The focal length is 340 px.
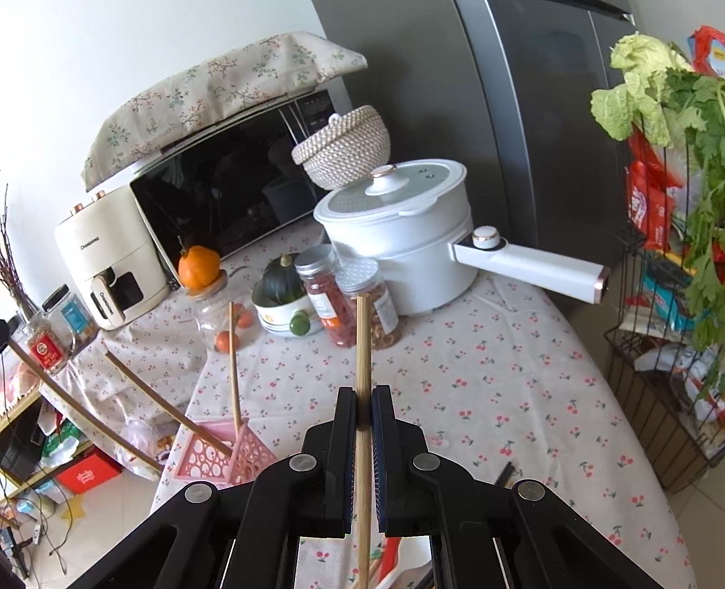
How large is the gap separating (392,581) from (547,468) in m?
0.177

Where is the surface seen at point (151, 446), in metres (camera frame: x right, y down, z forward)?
(-0.505, 0.331, 0.633)

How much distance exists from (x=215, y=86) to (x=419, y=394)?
0.626 m

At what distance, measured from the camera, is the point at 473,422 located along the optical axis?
1.108 feet

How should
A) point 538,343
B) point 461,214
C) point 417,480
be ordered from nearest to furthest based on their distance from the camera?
point 417,480 → point 538,343 → point 461,214

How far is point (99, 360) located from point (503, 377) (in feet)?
2.738

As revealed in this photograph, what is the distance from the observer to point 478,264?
0.417m

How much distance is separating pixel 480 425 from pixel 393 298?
0.217 m

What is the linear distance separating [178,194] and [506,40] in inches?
25.77

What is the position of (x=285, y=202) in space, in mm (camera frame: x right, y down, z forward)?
(-168, -218, 679)

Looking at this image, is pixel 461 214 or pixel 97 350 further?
pixel 97 350

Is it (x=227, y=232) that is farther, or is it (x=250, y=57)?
(x=227, y=232)

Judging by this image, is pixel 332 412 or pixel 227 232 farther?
pixel 227 232

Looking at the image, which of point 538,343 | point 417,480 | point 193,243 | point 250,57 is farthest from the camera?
point 193,243

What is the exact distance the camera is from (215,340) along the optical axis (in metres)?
0.586

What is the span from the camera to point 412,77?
0.614 metres

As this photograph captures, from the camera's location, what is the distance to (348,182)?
0.538m

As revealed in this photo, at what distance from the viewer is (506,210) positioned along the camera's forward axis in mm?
620

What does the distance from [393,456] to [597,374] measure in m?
0.366

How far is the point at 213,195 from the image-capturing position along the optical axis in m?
0.599

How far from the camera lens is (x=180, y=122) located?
1.598 feet

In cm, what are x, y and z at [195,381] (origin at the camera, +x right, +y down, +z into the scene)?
(-41.3, 18.3, 73.4)

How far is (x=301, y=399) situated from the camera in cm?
44.9
